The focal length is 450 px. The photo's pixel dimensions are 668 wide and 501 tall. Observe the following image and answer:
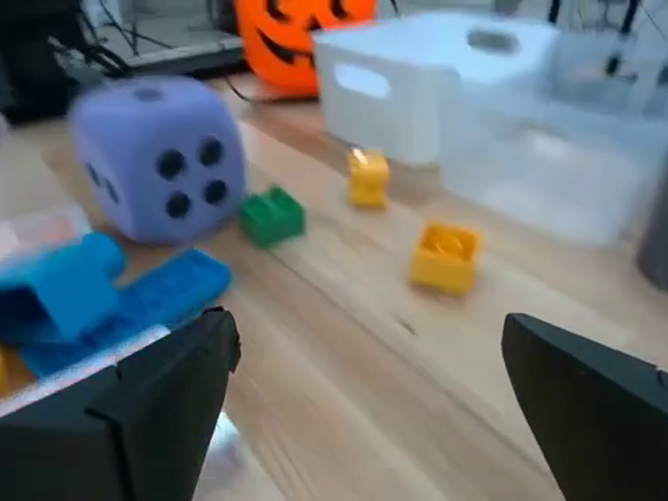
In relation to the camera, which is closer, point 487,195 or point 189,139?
point 189,139

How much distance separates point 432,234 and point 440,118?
106 millimetres

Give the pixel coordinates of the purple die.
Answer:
(157, 157)

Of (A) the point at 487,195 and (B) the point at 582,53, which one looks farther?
(B) the point at 582,53

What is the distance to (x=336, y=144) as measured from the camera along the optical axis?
405 mm

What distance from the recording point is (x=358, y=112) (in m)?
0.37

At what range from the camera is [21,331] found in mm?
201

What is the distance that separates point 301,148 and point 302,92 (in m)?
0.13

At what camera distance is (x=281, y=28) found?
467mm

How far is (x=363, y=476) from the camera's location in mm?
164

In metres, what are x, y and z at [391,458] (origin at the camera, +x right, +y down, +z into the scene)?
(0.022, 0.078, 0.169)

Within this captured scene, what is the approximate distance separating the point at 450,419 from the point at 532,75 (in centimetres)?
32.9

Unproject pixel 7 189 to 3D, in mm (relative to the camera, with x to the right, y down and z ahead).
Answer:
(-250, -46, 341)

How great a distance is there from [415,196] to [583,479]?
261 mm

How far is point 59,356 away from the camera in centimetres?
19.0

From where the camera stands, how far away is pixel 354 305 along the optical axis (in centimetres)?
23.7

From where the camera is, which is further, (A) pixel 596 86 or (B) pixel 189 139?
(A) pixel 596 86

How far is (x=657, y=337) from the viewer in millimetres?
217
